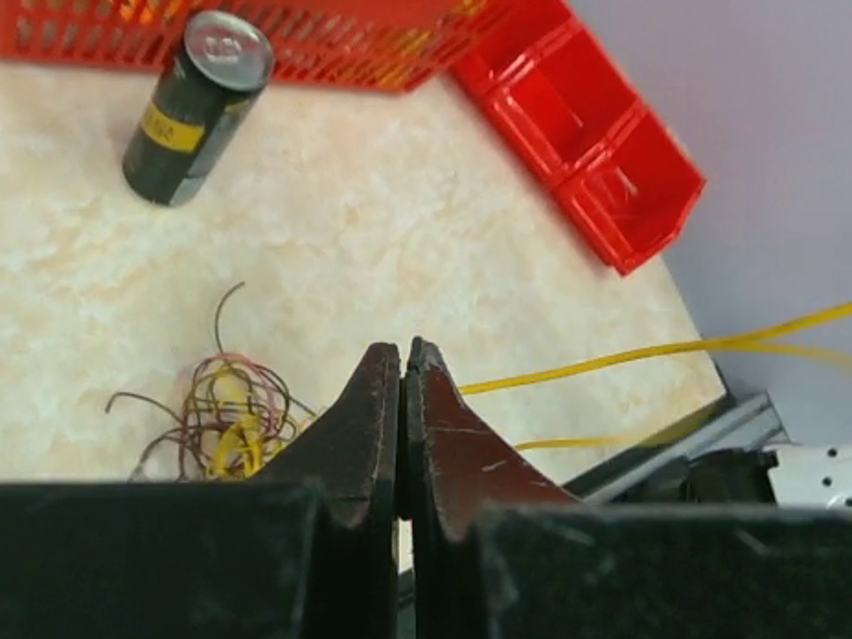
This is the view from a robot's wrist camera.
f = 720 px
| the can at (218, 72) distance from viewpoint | 40.7 cm. |
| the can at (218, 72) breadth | 5.4 cm. |
